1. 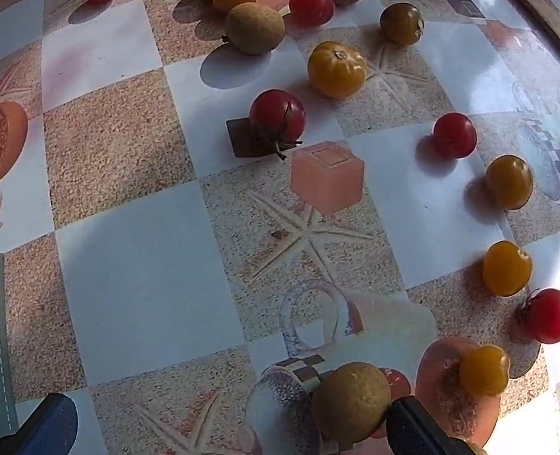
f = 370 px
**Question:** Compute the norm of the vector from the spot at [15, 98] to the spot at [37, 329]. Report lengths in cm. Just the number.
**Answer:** 12.6

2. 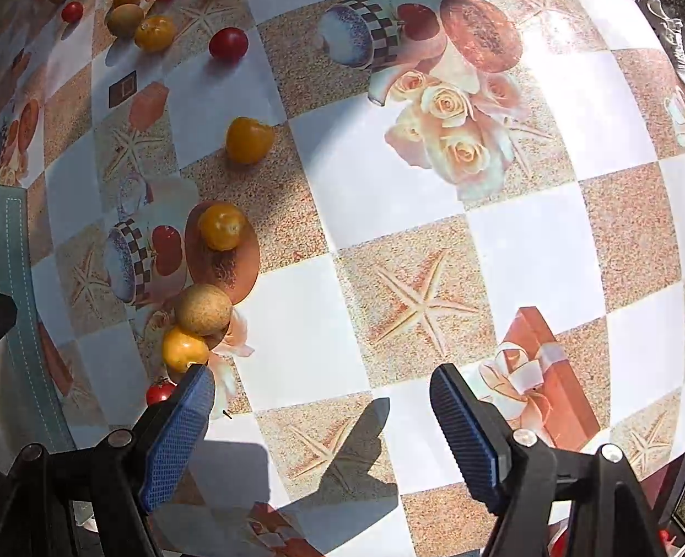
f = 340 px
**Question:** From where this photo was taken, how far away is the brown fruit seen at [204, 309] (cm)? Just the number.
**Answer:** 13.9

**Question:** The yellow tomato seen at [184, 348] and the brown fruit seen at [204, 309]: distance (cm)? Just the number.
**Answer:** 2.4

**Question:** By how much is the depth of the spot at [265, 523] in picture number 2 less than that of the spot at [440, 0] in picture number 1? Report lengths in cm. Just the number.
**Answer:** 2.6

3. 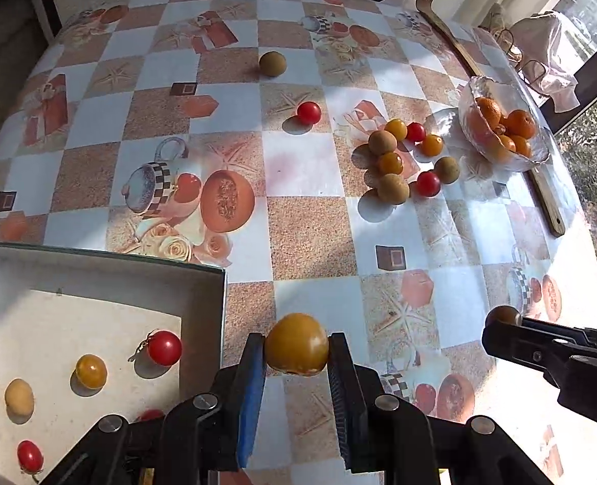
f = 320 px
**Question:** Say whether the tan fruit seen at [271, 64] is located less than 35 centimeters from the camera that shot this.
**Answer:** Yes

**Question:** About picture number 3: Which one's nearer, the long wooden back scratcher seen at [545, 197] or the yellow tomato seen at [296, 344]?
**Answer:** yellow tomato

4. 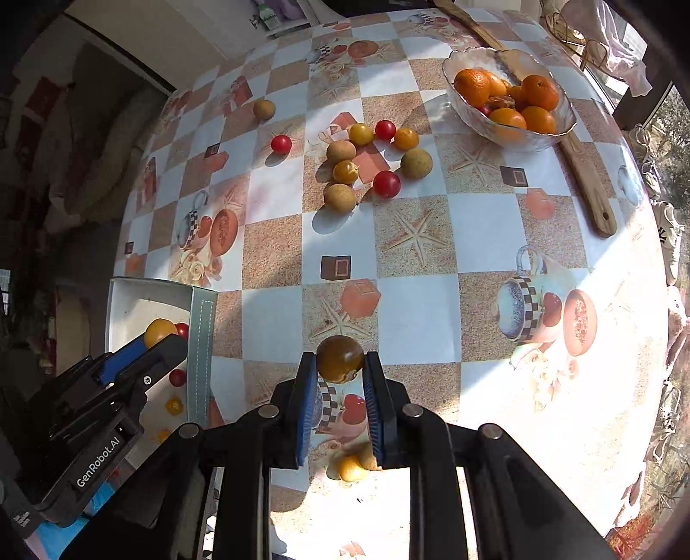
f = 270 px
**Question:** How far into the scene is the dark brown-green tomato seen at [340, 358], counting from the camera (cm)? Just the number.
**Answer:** 11.4

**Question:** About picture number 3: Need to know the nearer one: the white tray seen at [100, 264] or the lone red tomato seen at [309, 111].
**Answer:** white tray

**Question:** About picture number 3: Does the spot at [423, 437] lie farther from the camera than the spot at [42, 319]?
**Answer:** No

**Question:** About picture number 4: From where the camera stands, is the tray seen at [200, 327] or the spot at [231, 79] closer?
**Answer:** tray seen at [200, 327]

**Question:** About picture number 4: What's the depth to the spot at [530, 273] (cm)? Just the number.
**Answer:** 16.6

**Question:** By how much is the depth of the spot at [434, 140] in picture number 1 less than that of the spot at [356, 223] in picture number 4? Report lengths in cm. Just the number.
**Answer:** 5.6

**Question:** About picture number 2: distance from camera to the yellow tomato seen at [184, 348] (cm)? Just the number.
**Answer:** 14.4

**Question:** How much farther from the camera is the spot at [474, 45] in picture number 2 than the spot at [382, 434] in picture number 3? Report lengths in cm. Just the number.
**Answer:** 6.0

